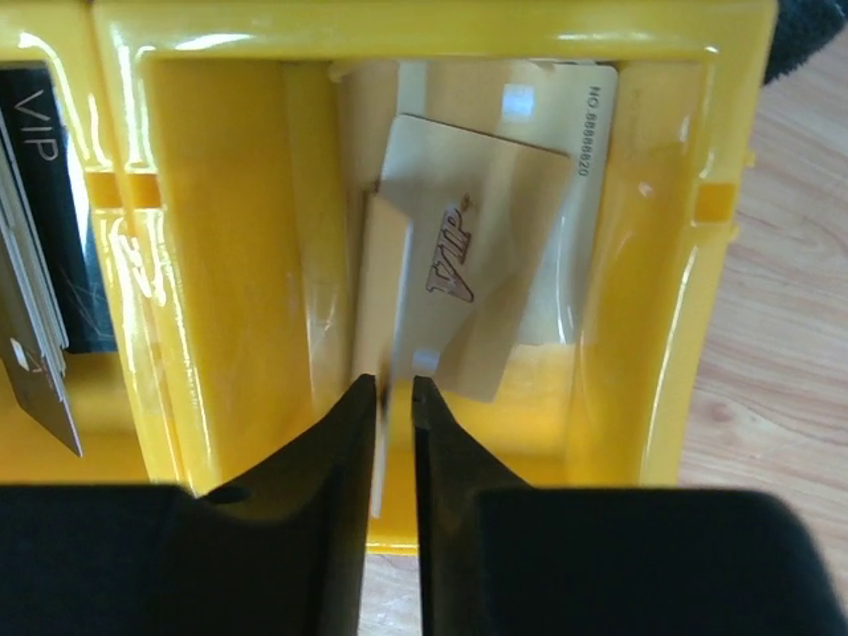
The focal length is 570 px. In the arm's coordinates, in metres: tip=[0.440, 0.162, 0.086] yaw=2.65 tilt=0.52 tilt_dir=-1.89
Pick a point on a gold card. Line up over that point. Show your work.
Gold card: at (383, 293)
Where the gripper would land: (410, 338)
Error right in the image ≈ -0.007 m
Error up in the image ≈ 0.018 m
Image right, in the arm's axes = (cos(yaw), sin(yaw)) = (cos(2.65), sin(2.65)) = (-0.882, 0.472)
Image up, in the arm's axes = (-sin(yaw), cos(yaw)) = (-0.472, -0.882)
Move = error right · image right + error up · image up = -0.007 · (-0.882, 0.472) + 0.018 · (-0.472, -0.882) = (-0.002, -0.019) m
Target = tip + move = (0.440, 0.162) + (-0.002, -0.019) = (0.438, 0.143) m
Distance to move = √((-0.002)² + (-0.019)²) = 0.019 m
Lined up before moving (within 0.02 m)? 0.019 < 0.02, so yes
